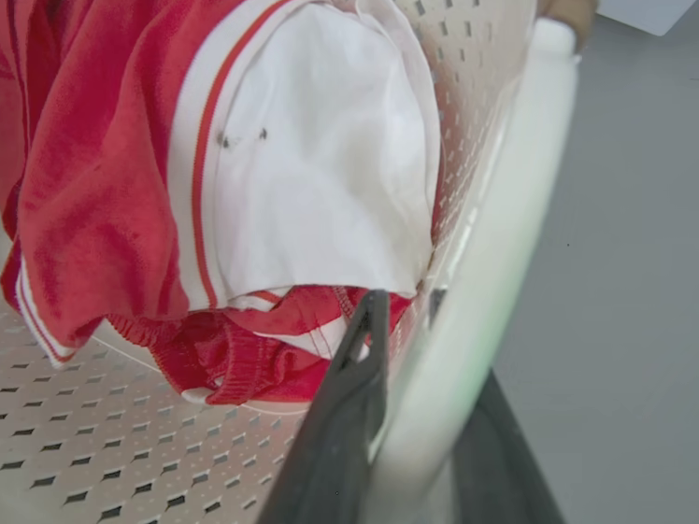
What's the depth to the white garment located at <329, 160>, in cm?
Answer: about 18.7 cm
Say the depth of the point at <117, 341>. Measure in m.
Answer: about 0.255 m
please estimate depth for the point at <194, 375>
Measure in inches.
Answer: about 9.4 in
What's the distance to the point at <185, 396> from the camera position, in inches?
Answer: about 9.3 in
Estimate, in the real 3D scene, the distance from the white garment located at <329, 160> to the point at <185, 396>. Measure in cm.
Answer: about 13.9 cm
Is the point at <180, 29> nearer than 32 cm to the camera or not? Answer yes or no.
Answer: yes
